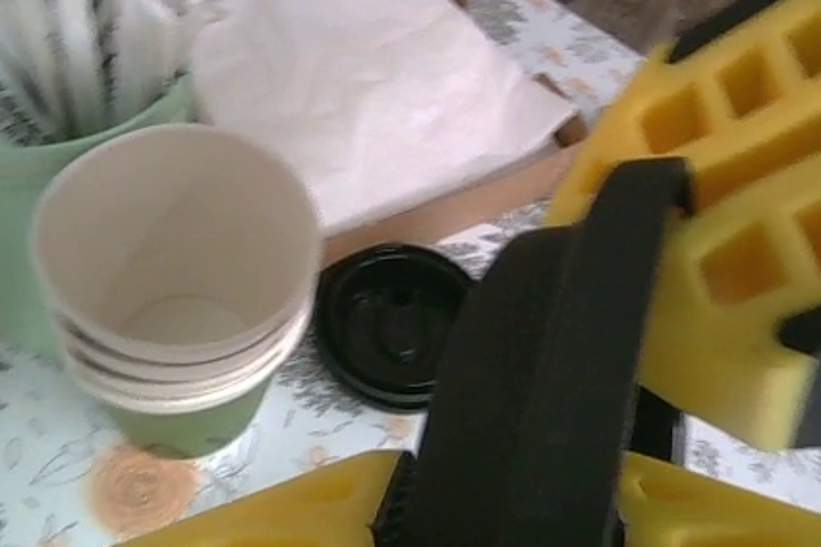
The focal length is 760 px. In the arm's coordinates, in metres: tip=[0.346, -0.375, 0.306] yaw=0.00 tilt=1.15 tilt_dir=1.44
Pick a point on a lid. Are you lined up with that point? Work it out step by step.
Lid: at (391, 300)
Spot straight below the gripper: (500, 485)
Error right in the image ≈ 0.018 m (measured parallel to the ground, though from here the point appears left of the landing spot)
Error up in the image ≈ 0.187 m
Image right, in the arm's axes = (cos(yaw), sin(yaw)) = (cos(0.00), sin(0.00)) = (1.000, 0.000)
Image up, in the arm's axes = (-sin(yaw), cos(yaw)) = (0.000, 1.000)
Move = error right · image right + error up · image up = 0.018 · (1.000, 0.000) + 0.187 · (0.000, 1.000) = (0.018, 0.187) m
Goal = tip + move = (0.346, -0.375) + (0.018, 0.187) = (0.364, -0.188) m
Distance to move = √(0.018² + 0.187²) = 0.188 m
Lined up (within 0.02 m)? 0.188 ≥ 0.02, so no
